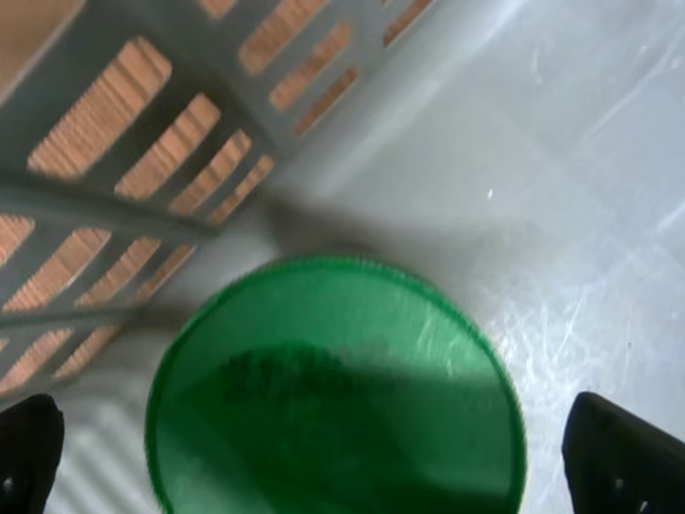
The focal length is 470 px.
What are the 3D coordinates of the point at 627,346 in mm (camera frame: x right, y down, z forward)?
(94, 30, 162)

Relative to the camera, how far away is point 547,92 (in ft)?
0.527

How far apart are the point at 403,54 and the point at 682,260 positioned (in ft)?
0.374

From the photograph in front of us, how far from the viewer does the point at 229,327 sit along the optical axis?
81mm

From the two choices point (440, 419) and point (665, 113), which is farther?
point (665, 113)

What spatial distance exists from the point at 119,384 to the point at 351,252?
102 mm

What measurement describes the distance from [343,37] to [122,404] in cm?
15.2

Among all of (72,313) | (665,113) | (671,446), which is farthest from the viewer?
(665,113)

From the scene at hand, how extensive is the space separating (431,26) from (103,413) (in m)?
0.185

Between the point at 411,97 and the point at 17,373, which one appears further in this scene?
the point at 411,97

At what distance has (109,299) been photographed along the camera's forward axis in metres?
0.132

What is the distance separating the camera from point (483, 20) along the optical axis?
0.526 ft

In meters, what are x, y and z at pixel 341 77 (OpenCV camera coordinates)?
(-0.001, -0.057, 0.147)

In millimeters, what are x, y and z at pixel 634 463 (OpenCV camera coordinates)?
(47, 33, 78)

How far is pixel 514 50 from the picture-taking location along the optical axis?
0.161 metres

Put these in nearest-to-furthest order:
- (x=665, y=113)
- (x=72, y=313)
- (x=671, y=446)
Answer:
(x=671, y=446) < (x=72, y=313) < (x=665, y=113)

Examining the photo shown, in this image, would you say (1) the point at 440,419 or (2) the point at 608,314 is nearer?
(1) the point at 440,419

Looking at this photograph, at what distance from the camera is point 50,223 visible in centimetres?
8.7

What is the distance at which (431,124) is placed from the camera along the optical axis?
0.163 m

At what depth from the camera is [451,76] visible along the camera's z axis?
0.531 ft

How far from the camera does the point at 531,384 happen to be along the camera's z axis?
164 millimetres

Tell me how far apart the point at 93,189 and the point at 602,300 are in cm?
15.7

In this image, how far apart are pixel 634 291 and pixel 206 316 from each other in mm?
144
